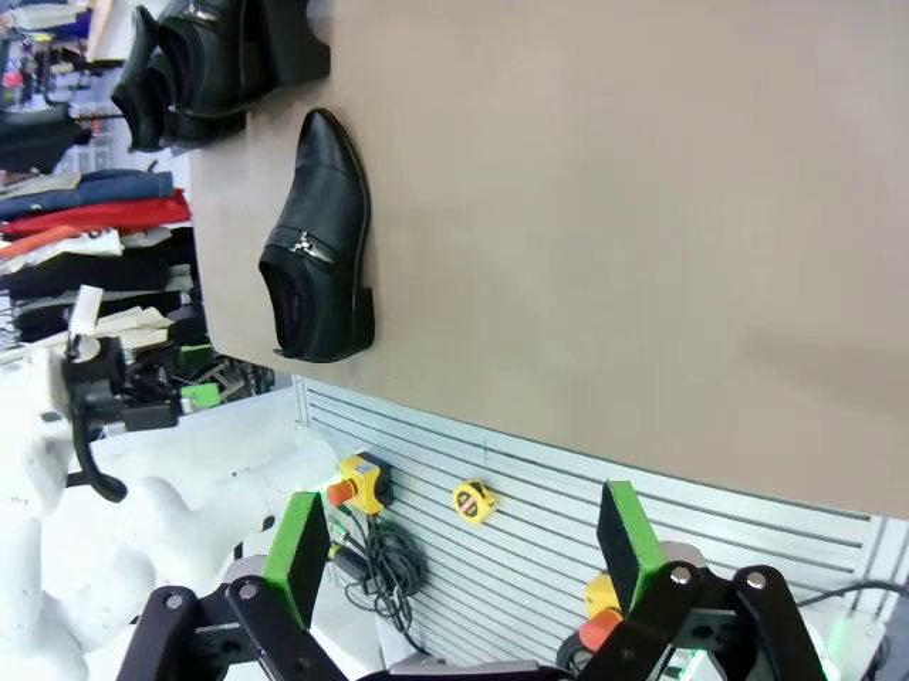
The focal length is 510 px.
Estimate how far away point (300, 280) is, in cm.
48.8
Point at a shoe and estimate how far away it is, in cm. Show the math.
Pixel: (320, 250)
Edges: (267, 237), (367, 233)
Span in the image = √((367 - 267)² + (237 - 233)²) = 100 px
Physical span ≈ 10.5 cm
Distance from the camera = focal length · physical span / span in the image = 510 · 10.5 / 100 = 53.5 cm
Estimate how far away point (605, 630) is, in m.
0.468
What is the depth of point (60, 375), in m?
0.405
